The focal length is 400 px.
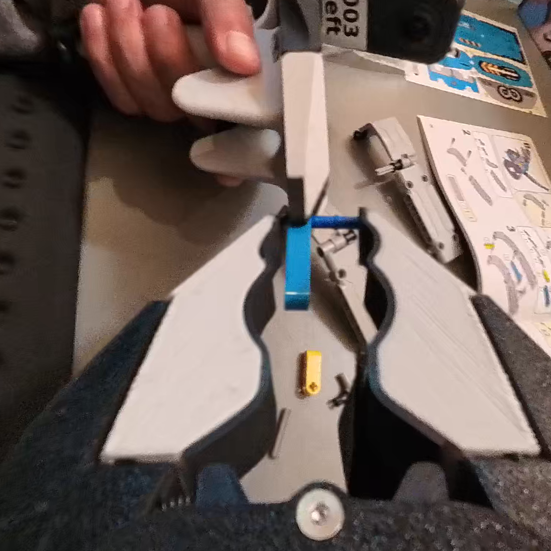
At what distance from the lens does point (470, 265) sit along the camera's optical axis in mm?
280

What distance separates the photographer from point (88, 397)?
0.077 metres

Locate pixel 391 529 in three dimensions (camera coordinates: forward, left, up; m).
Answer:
(0.050, -0.015, -0.031)

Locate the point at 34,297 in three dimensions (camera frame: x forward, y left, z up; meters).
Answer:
(0.189, 0.101, -0.008)

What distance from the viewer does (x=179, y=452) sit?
2.62 inches

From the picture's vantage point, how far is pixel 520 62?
1.297ft

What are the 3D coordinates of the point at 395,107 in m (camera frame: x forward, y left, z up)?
(0.317, -0.102, 0.141)

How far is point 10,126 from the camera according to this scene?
21.0cm

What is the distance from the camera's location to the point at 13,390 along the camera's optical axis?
0.175 metres

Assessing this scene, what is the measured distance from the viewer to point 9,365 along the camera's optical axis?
6.97 inches

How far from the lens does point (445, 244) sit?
0.269 m

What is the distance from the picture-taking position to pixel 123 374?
8.0 cm
